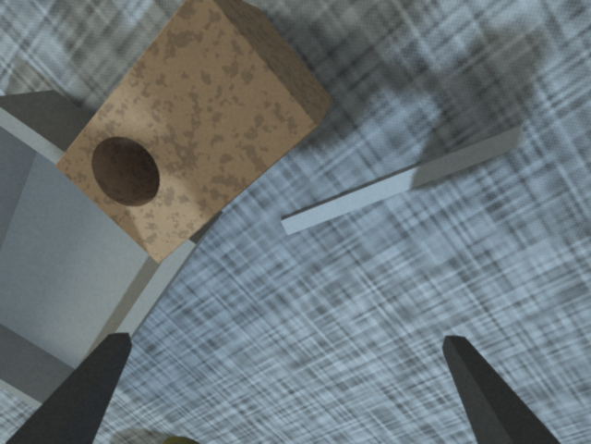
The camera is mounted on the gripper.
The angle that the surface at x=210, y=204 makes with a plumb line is 90 degrees.
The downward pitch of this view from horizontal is 64 degrees.
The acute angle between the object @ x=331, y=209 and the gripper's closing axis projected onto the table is 27 degrees.
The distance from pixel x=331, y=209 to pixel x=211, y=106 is 10.1 centimetres.
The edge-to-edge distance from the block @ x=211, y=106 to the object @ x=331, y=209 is 3.2 centimetres.
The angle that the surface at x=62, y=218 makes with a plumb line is 90 degrees.
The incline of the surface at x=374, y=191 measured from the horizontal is 0 degrees.
